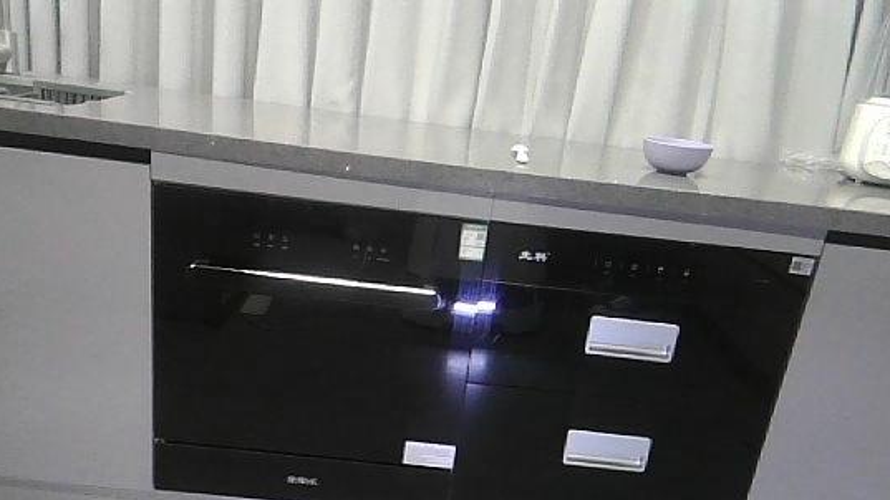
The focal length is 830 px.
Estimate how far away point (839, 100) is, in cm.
195.1
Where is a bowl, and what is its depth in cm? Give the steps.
Pixel: (672, 156)
Edges: (644, 153), (707, 159)
Span in the image = √((707 - 644)² + (159 - 153)²) = 63 px
Real span ≈ 11.9 cm
Distance = focal length × real span / span in the image = 830 × 11.9 / 63 = 156.8 cm
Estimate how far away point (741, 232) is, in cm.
143.2
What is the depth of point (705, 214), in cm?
143.9
